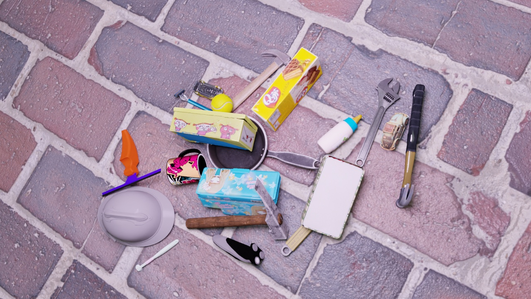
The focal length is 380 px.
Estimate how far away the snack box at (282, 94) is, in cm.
110.1
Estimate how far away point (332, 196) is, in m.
0.99
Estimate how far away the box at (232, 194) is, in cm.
109.2
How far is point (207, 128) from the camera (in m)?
1.04
